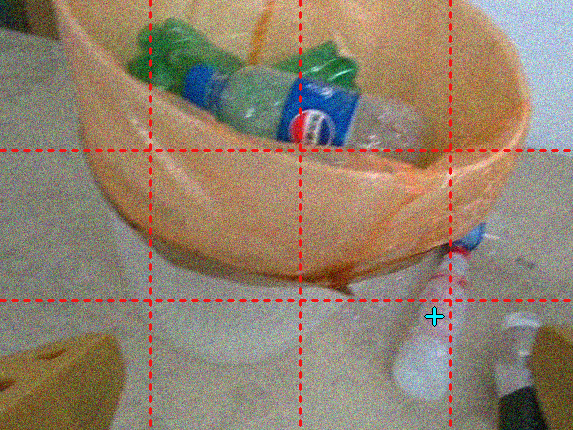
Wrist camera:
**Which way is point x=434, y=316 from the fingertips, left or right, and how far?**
right: 11.5 centimetres

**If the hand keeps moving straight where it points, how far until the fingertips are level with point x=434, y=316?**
25.3 centimetres

